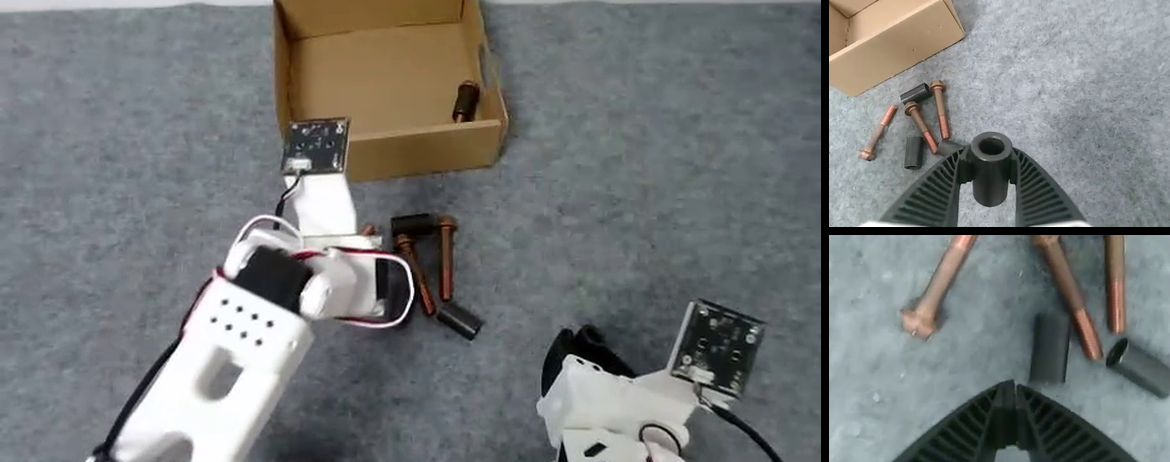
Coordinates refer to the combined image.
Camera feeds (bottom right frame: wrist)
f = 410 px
(1) is the bare sleeve at x=1050, y=346 thinner than 3 cm across
(Y/N)
Solution: Y
(2) Actual length of the bare sleeve at x=1050, y=346, please.
Solution: about 3.2 cm
(3) distance from the bare sleeve at x=1050, y=346 to the outer bolt at x=1115, y=255?
Solution: about 4.9 cm
